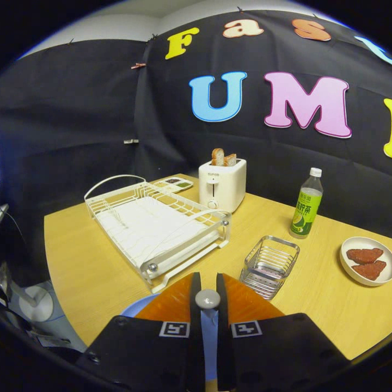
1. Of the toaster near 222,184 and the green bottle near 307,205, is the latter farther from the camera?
no
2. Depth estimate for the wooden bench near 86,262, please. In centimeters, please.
36.3
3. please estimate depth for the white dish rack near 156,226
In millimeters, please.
511
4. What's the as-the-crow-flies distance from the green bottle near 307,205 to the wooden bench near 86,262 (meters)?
0.585
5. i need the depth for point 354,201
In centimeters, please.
48.9
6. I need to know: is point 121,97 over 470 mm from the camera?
yes
